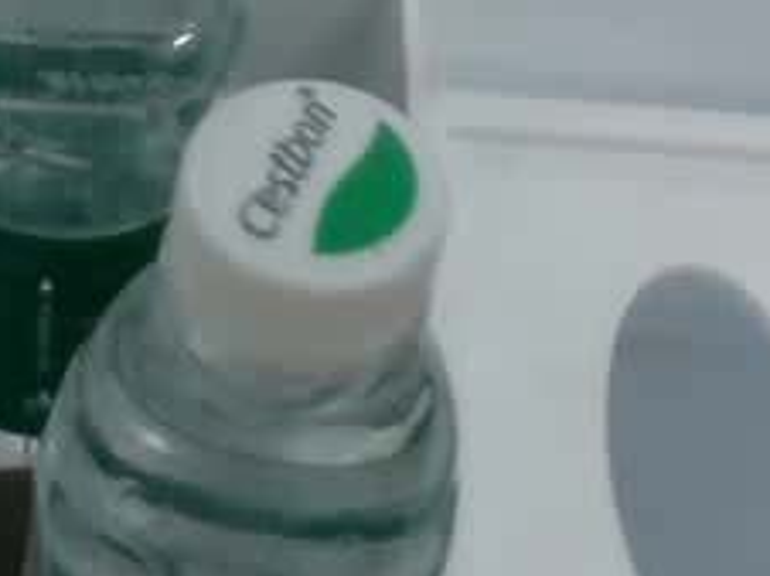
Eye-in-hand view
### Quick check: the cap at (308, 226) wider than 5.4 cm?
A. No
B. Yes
A. No

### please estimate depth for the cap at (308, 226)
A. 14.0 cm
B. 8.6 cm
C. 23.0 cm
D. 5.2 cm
C. 23.0 cm

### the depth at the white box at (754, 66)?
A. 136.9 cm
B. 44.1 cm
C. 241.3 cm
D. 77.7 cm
B. 44.1 cm

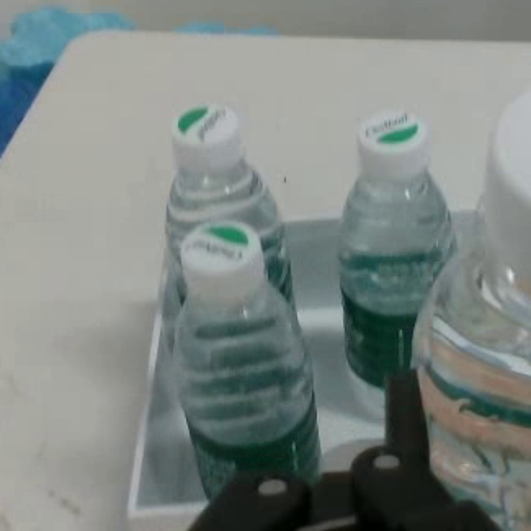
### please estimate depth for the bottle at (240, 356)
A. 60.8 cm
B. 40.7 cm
B. 40.7 cm

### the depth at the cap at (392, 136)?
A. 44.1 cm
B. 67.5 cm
A. 44.1 cm

